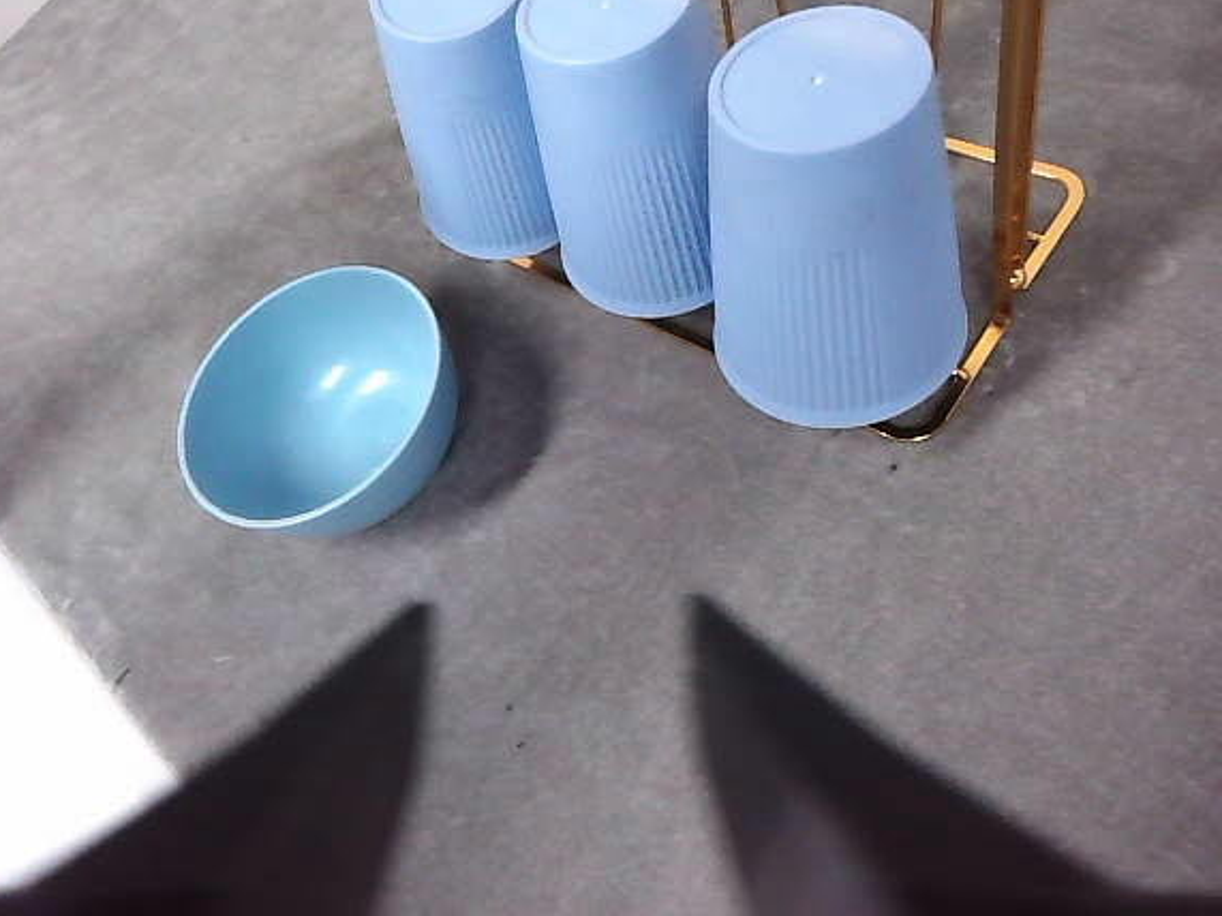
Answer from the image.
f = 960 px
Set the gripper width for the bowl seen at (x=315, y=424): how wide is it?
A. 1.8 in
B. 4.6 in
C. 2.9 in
B. 4.6 in
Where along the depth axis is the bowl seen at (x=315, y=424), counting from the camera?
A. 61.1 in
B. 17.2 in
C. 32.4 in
B. 17.2 in
